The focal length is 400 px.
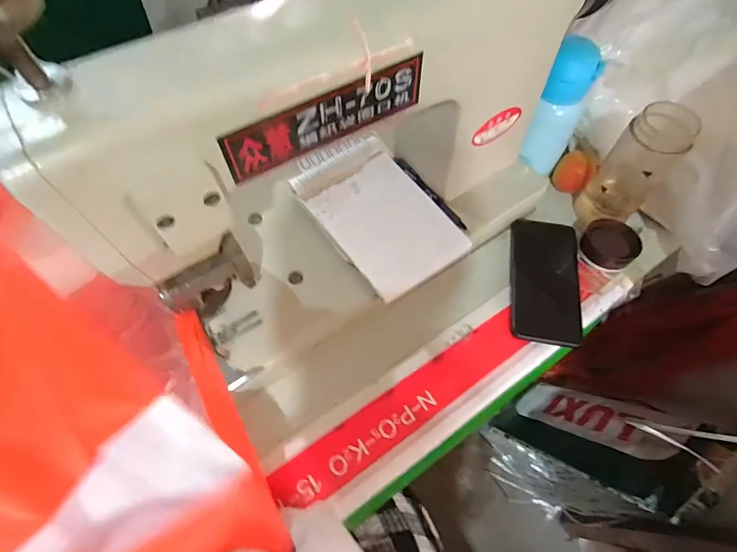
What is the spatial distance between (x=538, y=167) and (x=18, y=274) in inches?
23.24

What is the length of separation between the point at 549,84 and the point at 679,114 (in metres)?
0.13

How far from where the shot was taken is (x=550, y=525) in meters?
0.96

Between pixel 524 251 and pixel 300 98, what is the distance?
1.666 ft

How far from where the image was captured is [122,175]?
0.24 meters

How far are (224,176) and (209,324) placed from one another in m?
0.19

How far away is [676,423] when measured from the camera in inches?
33.46

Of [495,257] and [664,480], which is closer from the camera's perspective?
[495,257]

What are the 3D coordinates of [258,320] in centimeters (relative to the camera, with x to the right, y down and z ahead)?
(-11.6, 4.6, 42.4)

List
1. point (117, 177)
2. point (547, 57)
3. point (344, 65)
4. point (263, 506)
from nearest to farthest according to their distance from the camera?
1. point (117, 177)
2. point (344, 65)
3. point (263, 506)
4. point (547, 57)

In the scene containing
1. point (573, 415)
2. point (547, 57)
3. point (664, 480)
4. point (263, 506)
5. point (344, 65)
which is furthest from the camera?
point (573, 415)

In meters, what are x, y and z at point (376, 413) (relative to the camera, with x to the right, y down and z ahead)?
(0.009, 0.146, 0.428)

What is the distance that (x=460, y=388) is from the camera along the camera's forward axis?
1.439 feet

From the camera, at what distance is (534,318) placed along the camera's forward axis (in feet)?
2.19

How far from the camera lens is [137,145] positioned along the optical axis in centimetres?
23.7

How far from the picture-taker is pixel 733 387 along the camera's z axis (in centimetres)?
73.6

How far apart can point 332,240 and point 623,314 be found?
88.4 centimetres

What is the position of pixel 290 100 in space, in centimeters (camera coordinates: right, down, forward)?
(-5.1, -11.5, 26.5)

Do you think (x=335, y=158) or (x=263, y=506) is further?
(x=335, y=158)

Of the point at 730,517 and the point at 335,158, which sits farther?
the point at 730,517

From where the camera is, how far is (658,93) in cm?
53.2

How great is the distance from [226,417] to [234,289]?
0.13 metres

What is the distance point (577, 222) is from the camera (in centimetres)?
55.4
